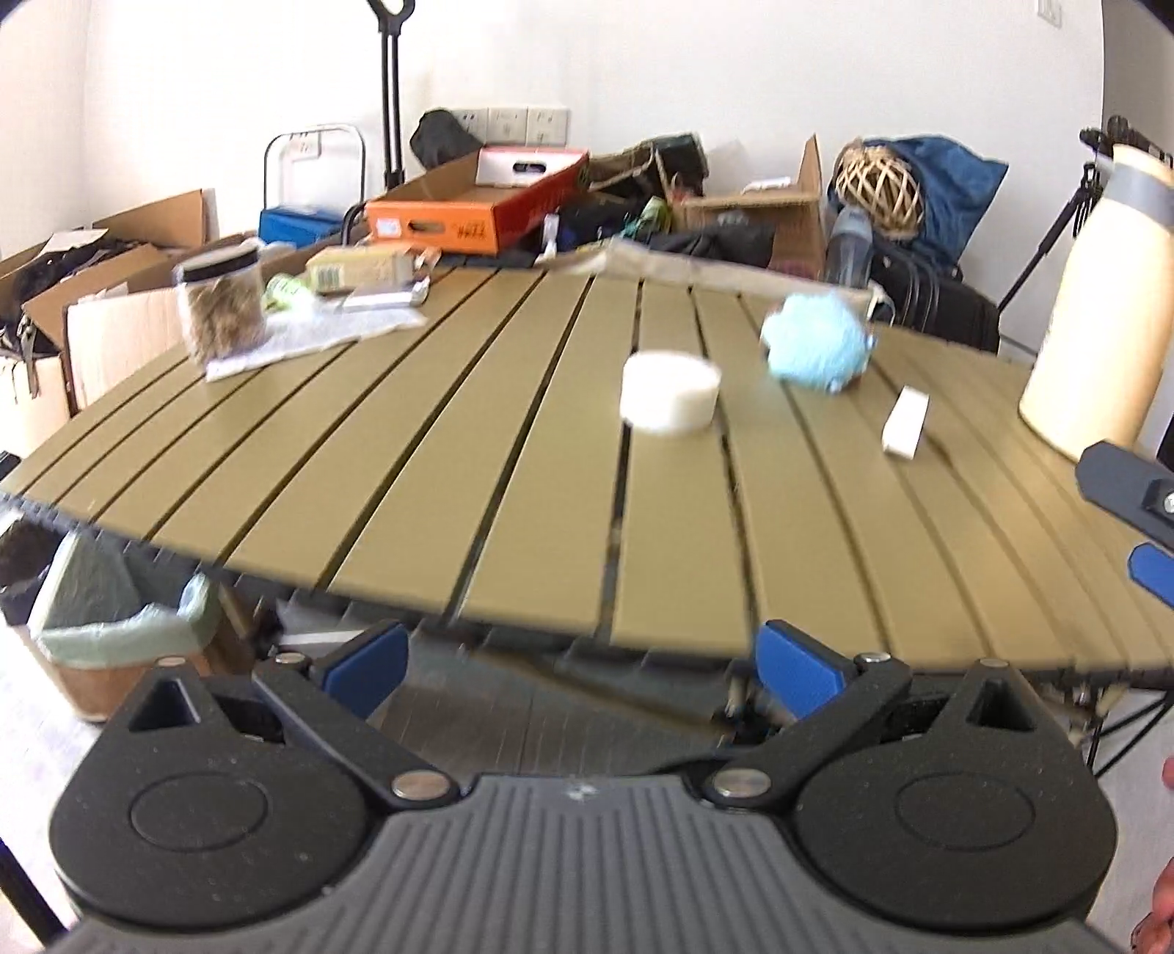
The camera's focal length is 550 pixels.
(1) At which pixel can you see a small white box, and how far away, in metres? It may not be in the frame, in which case answer 'null'.
Solution: (904, 420), 0.33 m
(2) Edge to edge, how wide is the white round tub? A rough figure will do. It may not be in the frame, in which case answer 'null'.
Solution: 0.06 m
(3) Give a pixel on the crumpled light-blue wad, and its distance along the optical axis in metres. It may not be in the frame, in which case answer 'null'.
Solution: (819, 340), 0.40 m
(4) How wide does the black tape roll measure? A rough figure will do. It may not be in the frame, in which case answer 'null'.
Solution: null
(5) Find the lidded jar. Give the pixel, then the depth in metres. It may not be in the frame, in which case answer 'null'.
Solution: (219, 307), 0.39 m
